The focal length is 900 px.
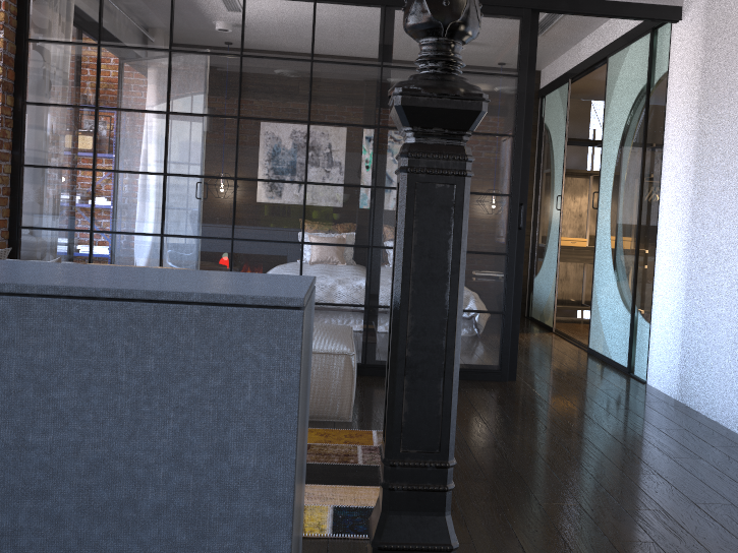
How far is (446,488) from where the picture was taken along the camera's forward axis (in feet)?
6.44

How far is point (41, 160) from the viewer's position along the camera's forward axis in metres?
5.58

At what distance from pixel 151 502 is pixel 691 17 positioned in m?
4.88

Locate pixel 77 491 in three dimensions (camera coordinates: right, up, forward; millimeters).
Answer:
(-521, -386, 1663)

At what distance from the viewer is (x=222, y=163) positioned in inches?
221

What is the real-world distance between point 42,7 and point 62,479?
4562mm

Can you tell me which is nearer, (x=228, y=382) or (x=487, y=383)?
(x=228, y=382)

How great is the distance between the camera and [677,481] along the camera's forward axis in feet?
11.8

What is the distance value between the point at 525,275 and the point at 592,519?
700 cm

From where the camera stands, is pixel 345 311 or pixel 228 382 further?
pixel 345 311

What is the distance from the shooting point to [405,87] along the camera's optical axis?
6.19 ft

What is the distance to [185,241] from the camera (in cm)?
564

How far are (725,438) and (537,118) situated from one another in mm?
6016

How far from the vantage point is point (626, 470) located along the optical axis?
3.74m

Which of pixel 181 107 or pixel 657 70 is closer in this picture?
pixel 181 107

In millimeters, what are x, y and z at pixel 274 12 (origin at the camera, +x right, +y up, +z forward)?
(-578, 1620, 5560)

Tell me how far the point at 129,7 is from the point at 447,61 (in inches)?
162

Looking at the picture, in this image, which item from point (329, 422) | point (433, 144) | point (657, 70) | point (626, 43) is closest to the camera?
point (433, 144)

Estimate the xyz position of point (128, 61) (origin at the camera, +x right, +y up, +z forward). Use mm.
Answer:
(-1452, 1306, 5558)

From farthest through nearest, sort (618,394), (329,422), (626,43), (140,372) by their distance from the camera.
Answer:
(626,43) > (618,394) > (329,422) > (140,372)

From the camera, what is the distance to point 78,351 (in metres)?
1.65

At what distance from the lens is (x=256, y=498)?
1.67m

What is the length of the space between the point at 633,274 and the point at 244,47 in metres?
3.04
